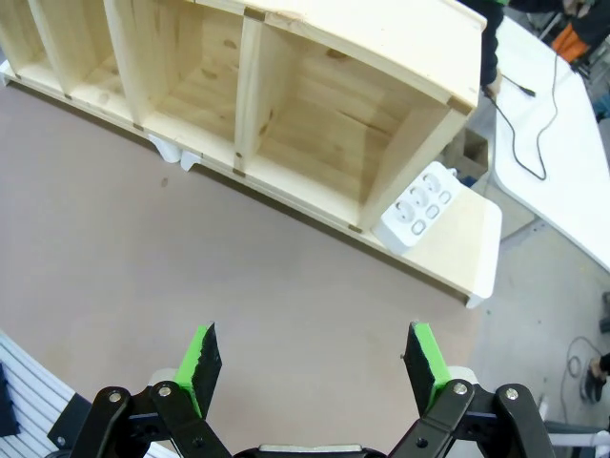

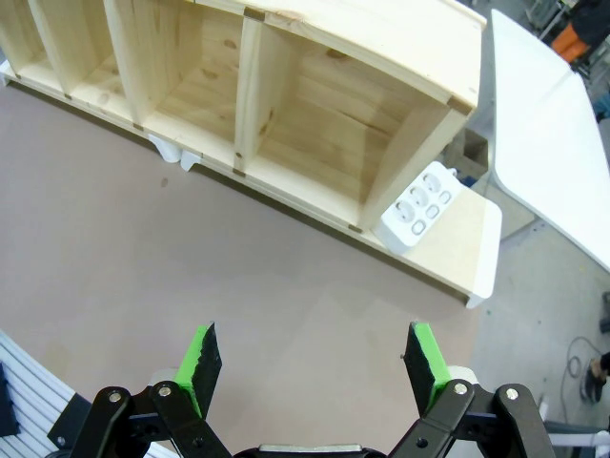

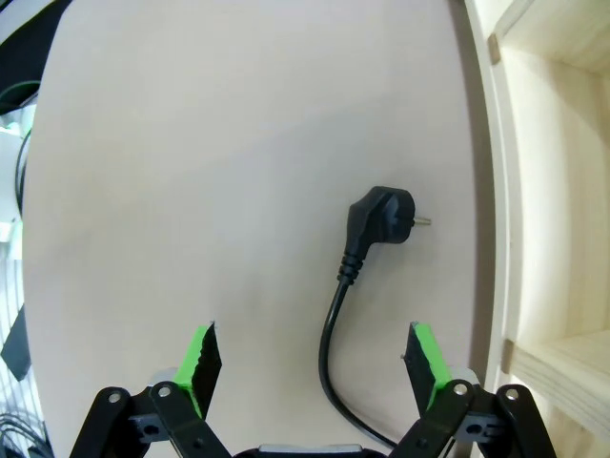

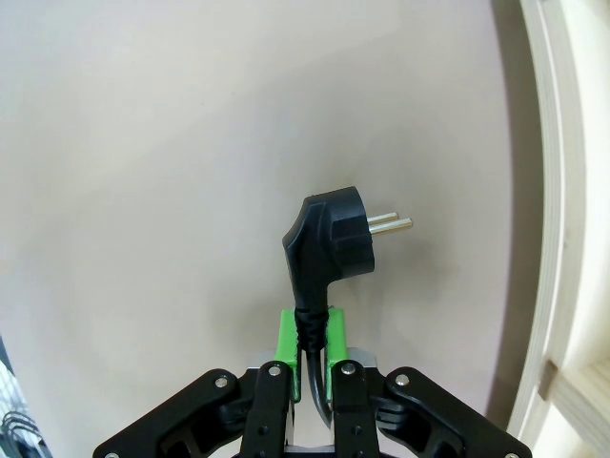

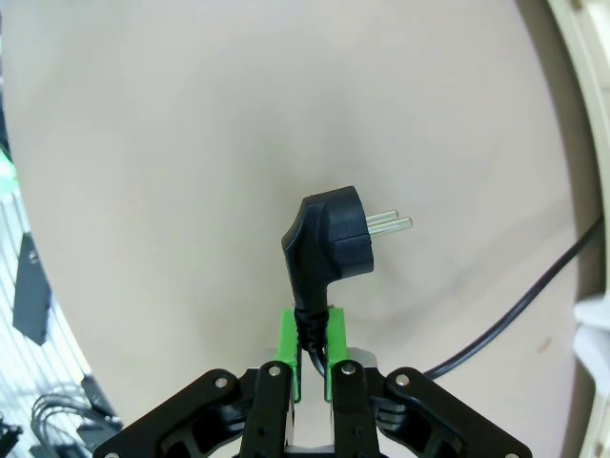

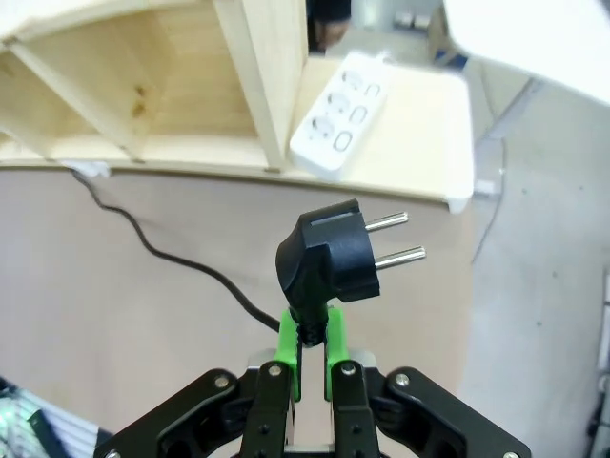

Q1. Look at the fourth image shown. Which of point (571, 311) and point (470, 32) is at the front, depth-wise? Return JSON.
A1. {"estimate": "point (571, 311)"}

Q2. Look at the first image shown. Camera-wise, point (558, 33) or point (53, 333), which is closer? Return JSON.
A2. {"estimate": "point (53, 333)"}

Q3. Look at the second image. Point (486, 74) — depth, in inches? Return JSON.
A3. {"estimate_in": 66.1}

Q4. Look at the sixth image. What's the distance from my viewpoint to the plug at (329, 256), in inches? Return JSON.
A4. {"estimate_in": 4.5}

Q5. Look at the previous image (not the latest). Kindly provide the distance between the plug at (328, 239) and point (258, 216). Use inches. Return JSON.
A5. {"estimate_in": 3.6}

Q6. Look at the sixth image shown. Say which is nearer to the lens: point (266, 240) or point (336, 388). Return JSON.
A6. {"estimate": "point (336, 388)"}

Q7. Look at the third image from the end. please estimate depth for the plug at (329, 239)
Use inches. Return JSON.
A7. {"estimate_in": 4.7}

